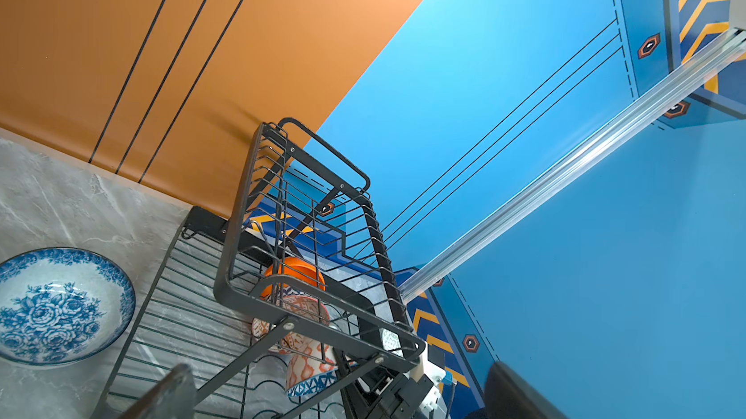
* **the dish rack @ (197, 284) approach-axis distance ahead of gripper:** 0.306 m
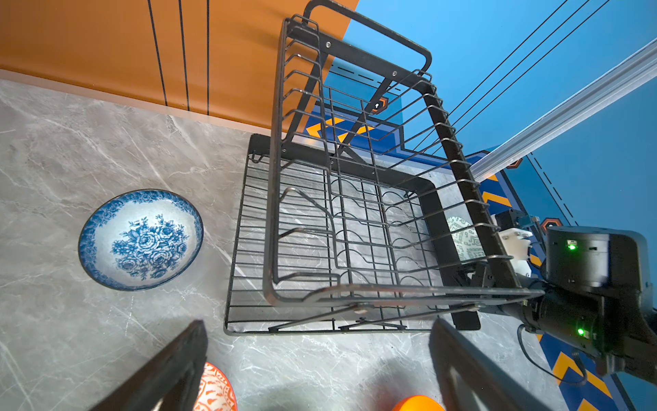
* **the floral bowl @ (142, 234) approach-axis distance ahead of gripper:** 0.199 m
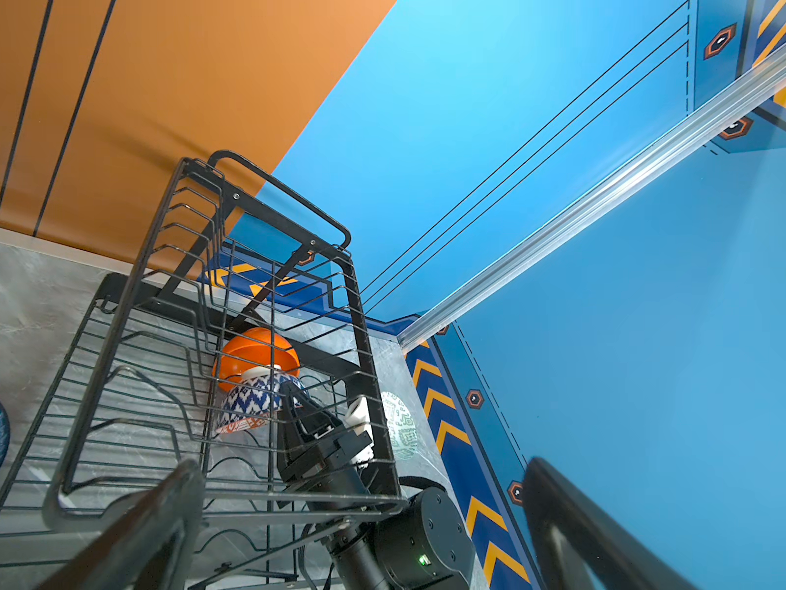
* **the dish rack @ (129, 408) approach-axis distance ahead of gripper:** 0.220 m
